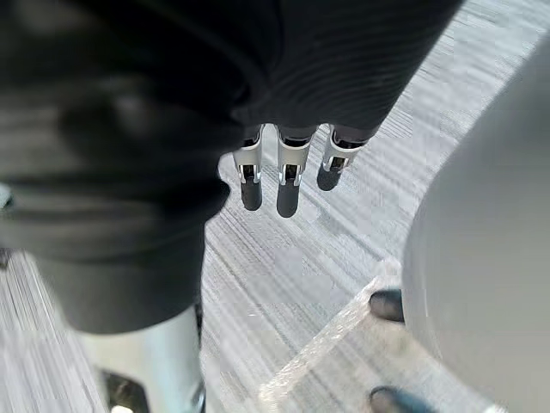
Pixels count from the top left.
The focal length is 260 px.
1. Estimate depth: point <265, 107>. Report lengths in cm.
6.6
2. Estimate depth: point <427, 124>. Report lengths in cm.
57.9
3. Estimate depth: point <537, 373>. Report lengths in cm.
13.5
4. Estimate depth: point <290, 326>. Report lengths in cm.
57.3
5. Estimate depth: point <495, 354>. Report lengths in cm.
15.2
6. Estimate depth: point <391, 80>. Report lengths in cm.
6.4
